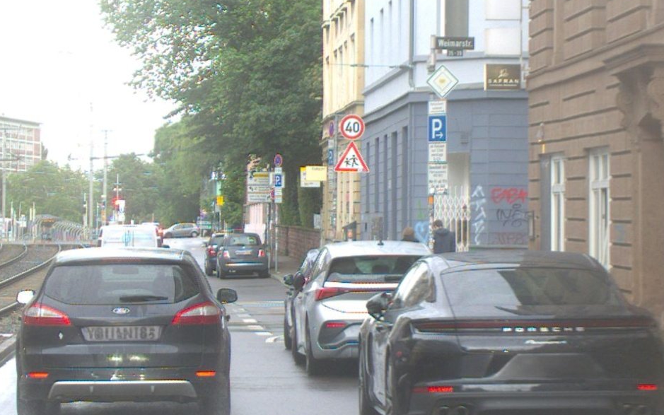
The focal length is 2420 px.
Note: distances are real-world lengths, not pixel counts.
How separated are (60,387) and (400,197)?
1753 inches

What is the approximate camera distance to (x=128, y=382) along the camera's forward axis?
62.5 ft

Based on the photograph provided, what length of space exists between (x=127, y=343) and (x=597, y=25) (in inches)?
660

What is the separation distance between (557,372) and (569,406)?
0.26m

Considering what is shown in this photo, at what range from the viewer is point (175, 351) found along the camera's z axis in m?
19.2

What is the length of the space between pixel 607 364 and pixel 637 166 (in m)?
15.7

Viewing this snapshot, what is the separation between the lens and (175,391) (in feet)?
62.6

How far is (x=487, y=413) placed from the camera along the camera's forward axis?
53.4ft

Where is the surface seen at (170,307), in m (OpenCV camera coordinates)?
(-1.28, 0.79, 19.23)

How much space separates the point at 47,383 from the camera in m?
19.2

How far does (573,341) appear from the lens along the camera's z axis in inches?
638

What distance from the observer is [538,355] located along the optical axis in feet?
53.3

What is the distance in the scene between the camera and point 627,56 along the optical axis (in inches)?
1257

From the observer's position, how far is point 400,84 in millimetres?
65472

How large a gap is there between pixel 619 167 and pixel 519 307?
17.6 metres

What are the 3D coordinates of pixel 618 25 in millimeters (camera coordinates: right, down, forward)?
(3867, -2450, 33096)

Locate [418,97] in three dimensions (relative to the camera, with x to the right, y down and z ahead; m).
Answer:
(2.07, -2.62, 58.57)

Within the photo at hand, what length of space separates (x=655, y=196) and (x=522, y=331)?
1374 cm
